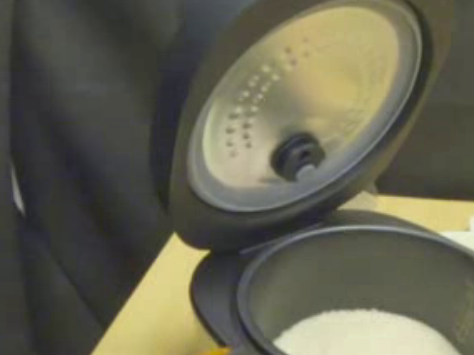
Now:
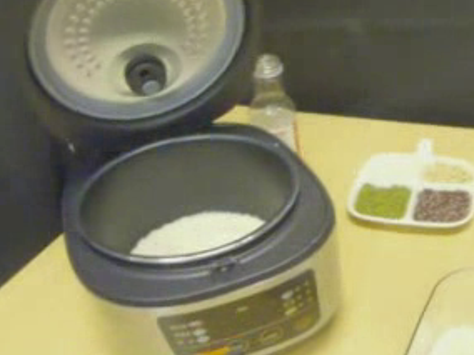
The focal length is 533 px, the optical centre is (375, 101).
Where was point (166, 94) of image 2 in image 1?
[311, 178]
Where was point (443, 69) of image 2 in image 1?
[471, 143]
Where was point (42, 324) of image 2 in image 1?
out of view
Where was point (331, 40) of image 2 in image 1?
hidden
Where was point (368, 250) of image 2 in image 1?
out of view
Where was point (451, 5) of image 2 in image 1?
out of view
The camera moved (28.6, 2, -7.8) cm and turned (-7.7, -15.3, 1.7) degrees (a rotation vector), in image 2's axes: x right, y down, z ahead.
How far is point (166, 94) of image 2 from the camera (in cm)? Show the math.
Match in image 1: (311, 178)
Lens distortion: too large to triangulate
Depth by eye: about 53.2 cm
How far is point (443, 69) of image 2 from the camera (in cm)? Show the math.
Match in image 1: (471, 143)
Lens distortion: too large to triangulate
Depth by eye: about 91.9 cm
